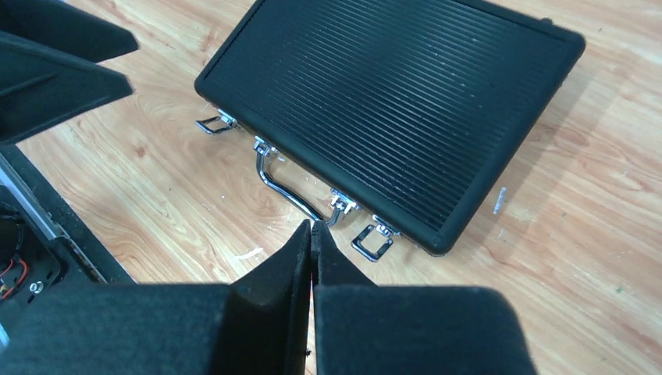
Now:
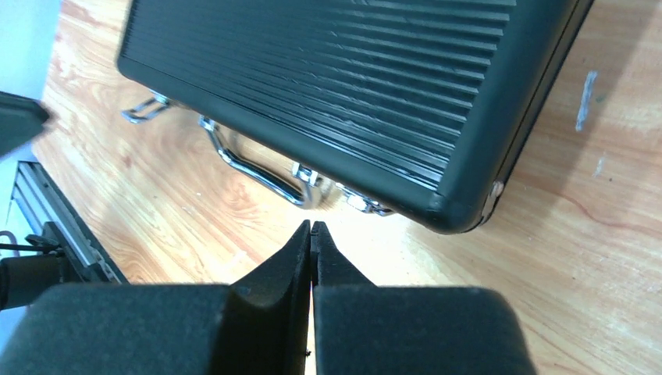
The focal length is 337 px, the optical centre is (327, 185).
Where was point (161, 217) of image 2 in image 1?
[173, 208]
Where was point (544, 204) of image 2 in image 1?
[473, 247]
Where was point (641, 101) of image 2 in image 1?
[521, 206]
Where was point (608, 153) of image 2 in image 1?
[505, 228]
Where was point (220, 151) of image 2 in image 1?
[261, 172]
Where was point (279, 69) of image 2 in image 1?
[354, 139]
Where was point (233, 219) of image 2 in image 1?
[256, 222]
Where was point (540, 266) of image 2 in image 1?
[467, 280]
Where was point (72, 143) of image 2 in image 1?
hidden
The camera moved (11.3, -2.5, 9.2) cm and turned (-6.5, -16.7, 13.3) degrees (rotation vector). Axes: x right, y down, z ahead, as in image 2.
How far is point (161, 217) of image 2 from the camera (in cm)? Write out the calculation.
Match in image 1: (173, 208)
Lens distortion: small
With the camera's turn undone = (173, 208) rotated by (6.5, 16.7, -13.3) degrees = (284, 191)
Shift in x = 284 - 161 = 123 px
Pixels from centre = 284 - 327 = -43 px
Depth = (focal length * move right - pixels from centre * move ahead) / shift = (337 * 11.3 - (-43) * 9.2) / 123 = (3808.1 - (-395.6)) / 123 = 4203.7 / 123 = 34.2 cm
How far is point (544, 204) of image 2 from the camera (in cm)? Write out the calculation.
Match in image 1: (473, 247)
Lens distortion: small
With the camera's turn undone = (473, 247) rotated by (6.5, 16.7, -13.3) degrees = (617, 162)
Shift in x = 617 - 544 = 73 px
Pixels from centre = 617 - 327 = 290 px
Depth = (focal length * move right - pixels from centre * move ahead) / shift = (337 * 11.3 - 290 * 9.2) / 73 = (3808.1 - 2668) / 73 = 1140.1 / 73 = 15.6 cm
